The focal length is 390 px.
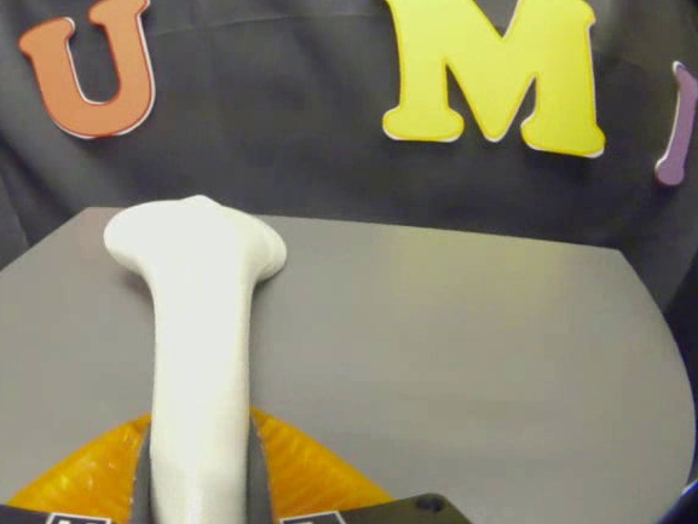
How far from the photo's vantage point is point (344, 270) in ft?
0.808

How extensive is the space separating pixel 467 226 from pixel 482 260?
385 millimetres

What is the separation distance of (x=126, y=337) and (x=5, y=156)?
0.670 metres

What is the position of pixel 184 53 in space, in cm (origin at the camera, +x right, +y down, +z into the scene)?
(-20.5, -34.8, 44.8)

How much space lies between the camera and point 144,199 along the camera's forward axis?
23.26 inches

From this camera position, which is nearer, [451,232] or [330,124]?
[451,232]

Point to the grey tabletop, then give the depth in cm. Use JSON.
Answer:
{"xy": [450, 364], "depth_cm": 18.2}

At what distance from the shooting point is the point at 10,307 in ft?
0.577

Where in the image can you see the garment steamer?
[196, 364]

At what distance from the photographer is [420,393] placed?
0.543 ft

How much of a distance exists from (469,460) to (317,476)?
74 millimetres

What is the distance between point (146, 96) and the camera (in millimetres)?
479

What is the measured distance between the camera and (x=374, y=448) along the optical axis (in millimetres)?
140

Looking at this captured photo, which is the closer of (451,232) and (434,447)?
(434,447)

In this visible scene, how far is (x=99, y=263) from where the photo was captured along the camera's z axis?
226 millimetres

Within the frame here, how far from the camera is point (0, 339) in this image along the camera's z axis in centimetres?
15.1

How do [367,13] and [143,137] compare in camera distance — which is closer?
[367,13]

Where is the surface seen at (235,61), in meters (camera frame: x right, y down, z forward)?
(-0.133, -0.324, 0.463)

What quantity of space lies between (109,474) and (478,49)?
0.612 meters
